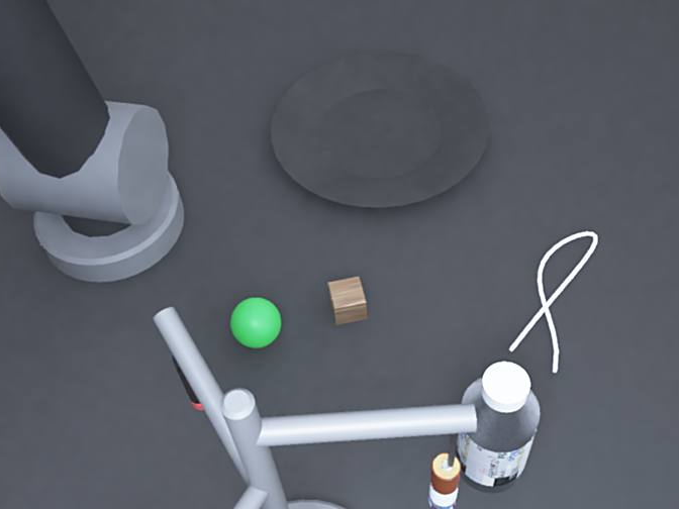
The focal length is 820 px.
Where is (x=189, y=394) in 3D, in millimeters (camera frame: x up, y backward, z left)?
(-91, -533, 98)

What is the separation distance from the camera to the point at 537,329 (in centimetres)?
70.5

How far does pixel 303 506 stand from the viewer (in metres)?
0.611

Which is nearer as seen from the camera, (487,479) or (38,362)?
(487,479)

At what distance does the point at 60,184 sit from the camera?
2.227 feet

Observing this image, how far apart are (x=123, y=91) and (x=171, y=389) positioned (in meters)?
0.387

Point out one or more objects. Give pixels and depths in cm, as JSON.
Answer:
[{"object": "battery", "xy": [444, 483], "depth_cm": 40.4}, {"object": "bottle", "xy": [498, 429], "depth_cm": 54.6}, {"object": "cube", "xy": [348, 300], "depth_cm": 70.1}]

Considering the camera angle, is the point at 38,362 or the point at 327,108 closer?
the point at 38,362

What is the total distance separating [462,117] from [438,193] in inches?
4.31

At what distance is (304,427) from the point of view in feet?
1.179

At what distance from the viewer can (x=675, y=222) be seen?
2.507ft

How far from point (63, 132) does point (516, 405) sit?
0.392m

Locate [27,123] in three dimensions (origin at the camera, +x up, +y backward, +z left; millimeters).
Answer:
(98, -608, 233)

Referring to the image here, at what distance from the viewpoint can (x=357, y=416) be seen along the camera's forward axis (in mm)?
360

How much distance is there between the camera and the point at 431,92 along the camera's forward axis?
0.875 metres

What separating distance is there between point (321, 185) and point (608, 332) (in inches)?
11.73

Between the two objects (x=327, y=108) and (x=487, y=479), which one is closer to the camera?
(x=487, y=479)

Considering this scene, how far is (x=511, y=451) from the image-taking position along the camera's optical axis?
0.561 meters
